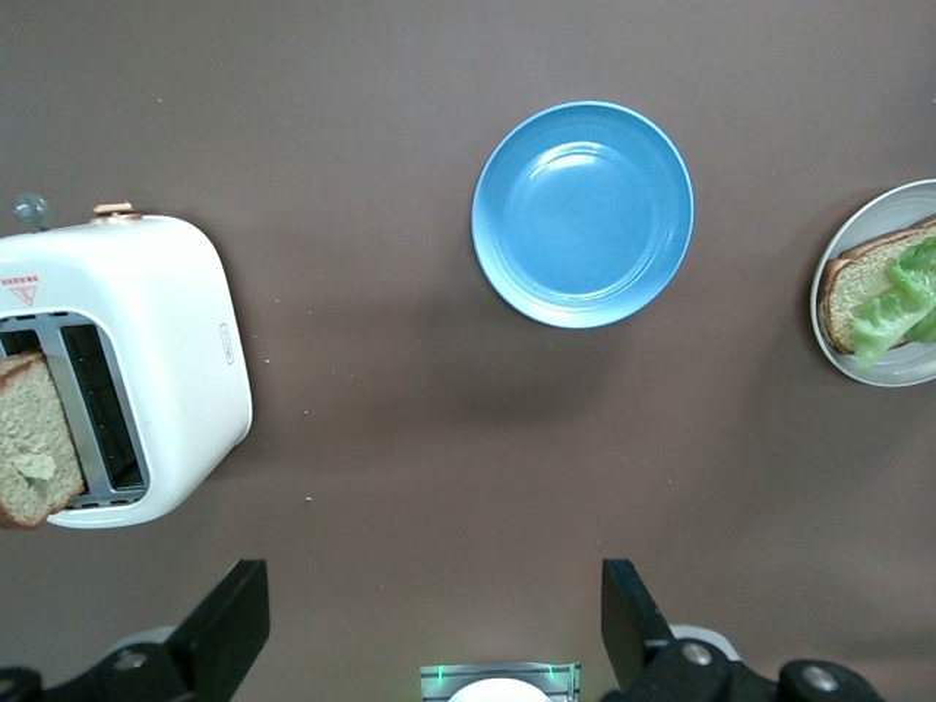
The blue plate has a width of 19.6 cm.
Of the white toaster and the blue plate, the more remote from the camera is the blue plate.
